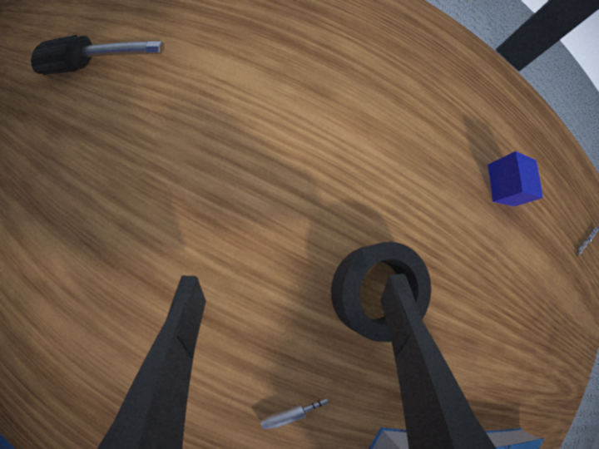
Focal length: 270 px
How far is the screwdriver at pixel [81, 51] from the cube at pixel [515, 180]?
30.8 cm.
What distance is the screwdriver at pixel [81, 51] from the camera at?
11.6 cm.
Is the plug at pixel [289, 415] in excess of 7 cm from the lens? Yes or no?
Yes.
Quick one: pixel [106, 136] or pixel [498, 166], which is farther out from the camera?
Pixel [498, 166].
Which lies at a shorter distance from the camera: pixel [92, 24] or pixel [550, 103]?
Pixel [92, 24].
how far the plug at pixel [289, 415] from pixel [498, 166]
20.9 cm.
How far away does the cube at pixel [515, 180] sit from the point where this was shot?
14.3 cm.
